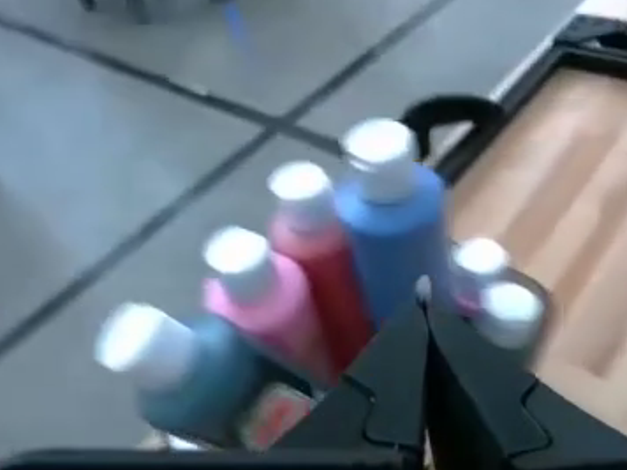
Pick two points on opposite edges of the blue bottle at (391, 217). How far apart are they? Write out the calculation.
Real size ≈ 4.4 cm
Edge pixels: (347, 231), (444, 201)
Size in pixels = √((444 − 347)² + (231 − 201)²) = 102 px
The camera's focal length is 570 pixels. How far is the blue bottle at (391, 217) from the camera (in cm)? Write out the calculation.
Distance = focal length × real size / size in pixels = 570 × 4.4 / 102 = 24.6 cm
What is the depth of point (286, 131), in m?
2.18
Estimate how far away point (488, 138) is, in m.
0.54
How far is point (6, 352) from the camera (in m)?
1.62
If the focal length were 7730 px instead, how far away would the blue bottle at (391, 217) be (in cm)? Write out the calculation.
Distance = focal length × real size / size in pixels = 7730 × 4.4 / 102 = 333.5 cm
